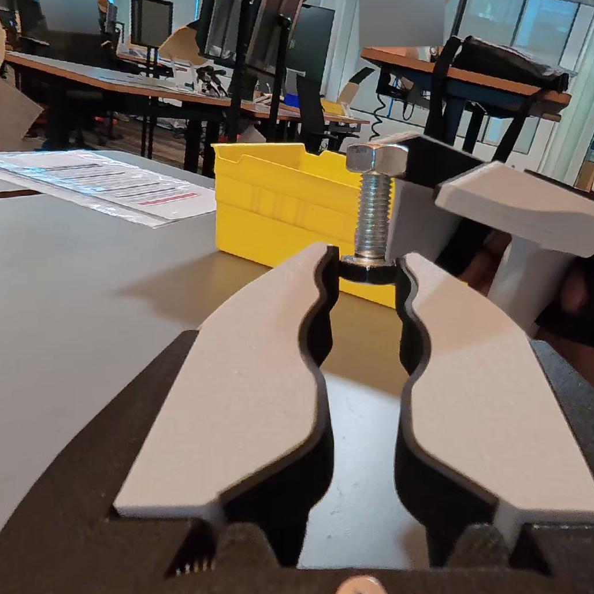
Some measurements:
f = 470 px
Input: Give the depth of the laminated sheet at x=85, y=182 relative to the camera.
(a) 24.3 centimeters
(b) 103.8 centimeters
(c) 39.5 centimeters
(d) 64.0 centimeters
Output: d
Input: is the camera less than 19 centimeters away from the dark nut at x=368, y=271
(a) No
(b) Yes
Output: b
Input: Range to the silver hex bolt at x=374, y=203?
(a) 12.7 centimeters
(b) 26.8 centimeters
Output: a
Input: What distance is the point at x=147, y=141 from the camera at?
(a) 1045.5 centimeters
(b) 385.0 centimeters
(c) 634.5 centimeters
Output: b
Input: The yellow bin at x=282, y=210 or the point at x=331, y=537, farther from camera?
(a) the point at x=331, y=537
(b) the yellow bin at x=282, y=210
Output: b
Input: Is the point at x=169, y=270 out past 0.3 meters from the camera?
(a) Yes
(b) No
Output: a
